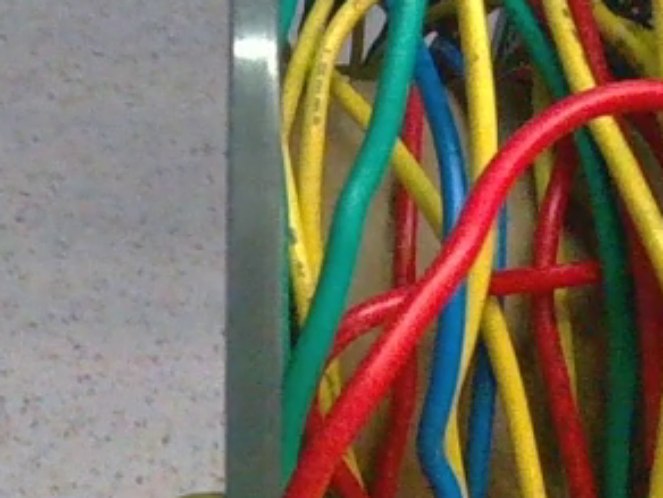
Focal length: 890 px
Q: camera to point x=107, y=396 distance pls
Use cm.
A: 35.8 centimetres
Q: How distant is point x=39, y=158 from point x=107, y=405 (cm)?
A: 11.3 centimetres
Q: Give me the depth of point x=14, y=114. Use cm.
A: 38.2 centimetres
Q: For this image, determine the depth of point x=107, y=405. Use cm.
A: 35.7 centimetres
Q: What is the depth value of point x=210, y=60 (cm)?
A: 39.5 centimetres
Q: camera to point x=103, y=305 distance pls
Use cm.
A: 36.6 centimetres
